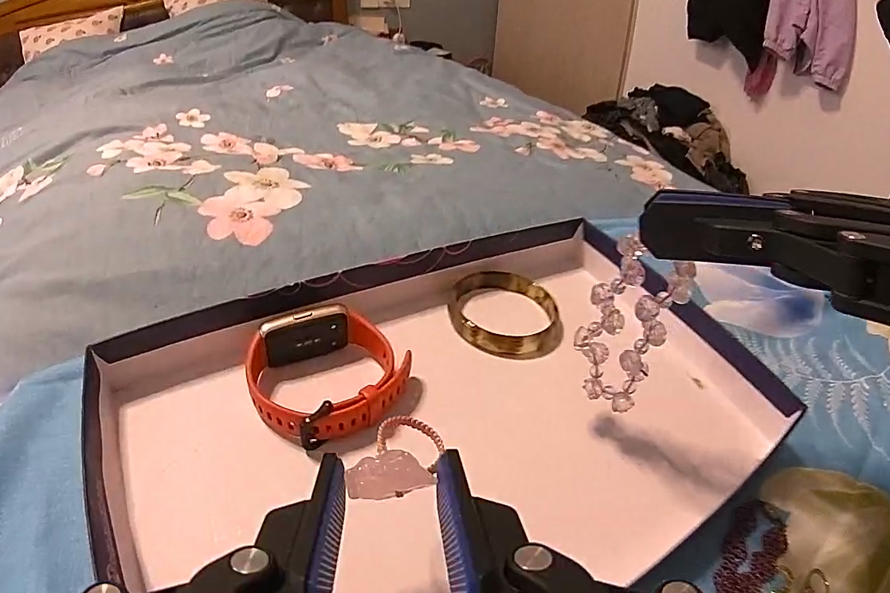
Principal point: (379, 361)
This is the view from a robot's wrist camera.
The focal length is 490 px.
- Relative to the camera, where is the watch? Axes are x right, y down, z forward; units are inches.
= -1.1, -0.2, 9.0
